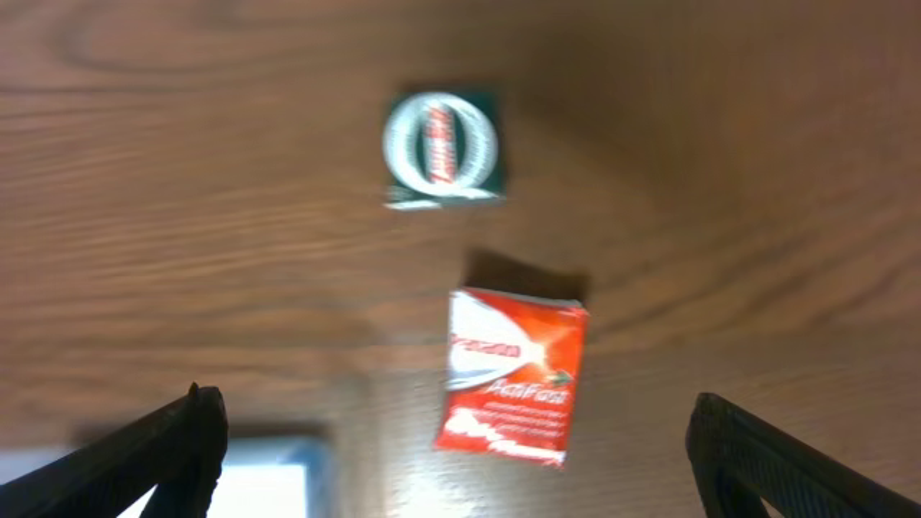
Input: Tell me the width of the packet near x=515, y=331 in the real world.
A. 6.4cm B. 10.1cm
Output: A
